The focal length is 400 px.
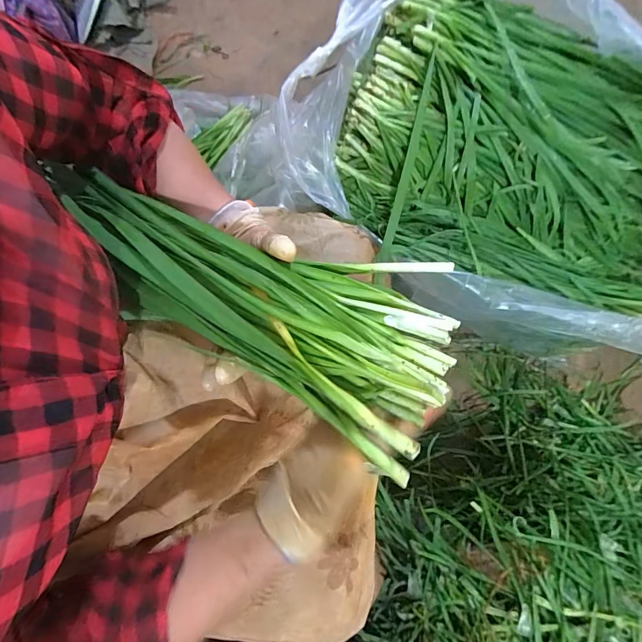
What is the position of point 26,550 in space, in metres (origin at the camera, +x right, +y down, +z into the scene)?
(-0.141, 0.110, 0.192)

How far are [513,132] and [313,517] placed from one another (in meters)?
0.50

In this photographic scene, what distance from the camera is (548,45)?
0.52m

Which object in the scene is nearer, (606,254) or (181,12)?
(606,254)

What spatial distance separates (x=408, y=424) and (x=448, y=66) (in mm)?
434

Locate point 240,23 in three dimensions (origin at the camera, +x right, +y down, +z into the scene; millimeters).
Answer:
(-246, -906, 1218)

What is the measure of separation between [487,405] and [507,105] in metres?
0.61

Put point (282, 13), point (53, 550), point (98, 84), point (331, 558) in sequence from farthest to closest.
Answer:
point (282, 13) → point (331, 558) → point (98, 84) → point (53, 550)

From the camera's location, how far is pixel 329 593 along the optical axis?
0.42 meters

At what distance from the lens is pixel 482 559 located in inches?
23.19

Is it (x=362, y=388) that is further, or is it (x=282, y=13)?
(x=282, y=13)

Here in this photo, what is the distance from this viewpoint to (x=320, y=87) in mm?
529

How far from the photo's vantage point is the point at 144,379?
13.54 inches

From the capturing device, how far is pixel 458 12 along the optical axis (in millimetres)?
500

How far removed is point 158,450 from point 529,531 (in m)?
0.54

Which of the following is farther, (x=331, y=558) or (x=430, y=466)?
(x=430, y=466)

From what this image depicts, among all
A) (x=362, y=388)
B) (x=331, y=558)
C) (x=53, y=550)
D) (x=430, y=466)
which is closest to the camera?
(x=53, y=550)

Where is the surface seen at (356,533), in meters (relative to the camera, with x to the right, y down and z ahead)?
(0.039, 0.239, 0.450)

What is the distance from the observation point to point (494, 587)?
53.5cm

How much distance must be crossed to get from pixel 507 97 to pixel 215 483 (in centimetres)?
57.5

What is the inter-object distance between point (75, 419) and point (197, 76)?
1.21 metres

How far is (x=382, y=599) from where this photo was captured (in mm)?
582

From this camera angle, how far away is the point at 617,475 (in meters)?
0.78
